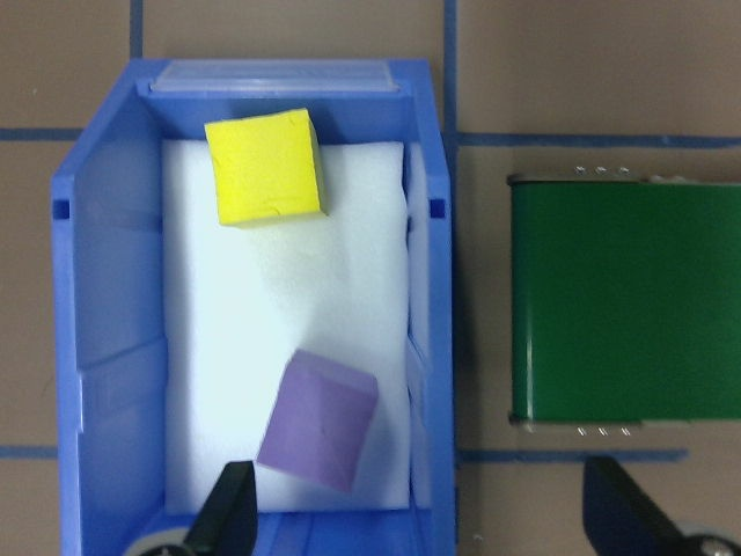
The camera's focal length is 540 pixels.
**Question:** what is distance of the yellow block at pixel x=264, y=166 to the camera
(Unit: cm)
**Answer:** approximately 31.9 cm

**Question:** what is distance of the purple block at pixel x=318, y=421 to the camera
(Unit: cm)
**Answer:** approximately 32.8 cm

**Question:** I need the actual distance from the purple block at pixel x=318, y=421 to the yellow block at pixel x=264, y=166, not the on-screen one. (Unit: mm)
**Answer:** approximately 157 mm

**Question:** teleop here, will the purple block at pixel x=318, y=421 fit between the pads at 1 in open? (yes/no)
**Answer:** no

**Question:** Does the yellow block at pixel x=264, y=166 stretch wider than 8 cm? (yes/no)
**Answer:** no

